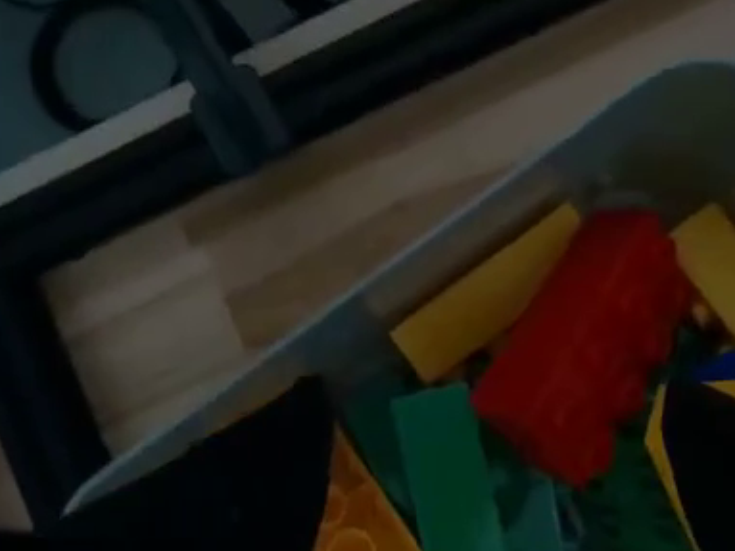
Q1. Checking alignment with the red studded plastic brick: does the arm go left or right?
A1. right

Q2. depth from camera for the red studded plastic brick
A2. 13.9 cm

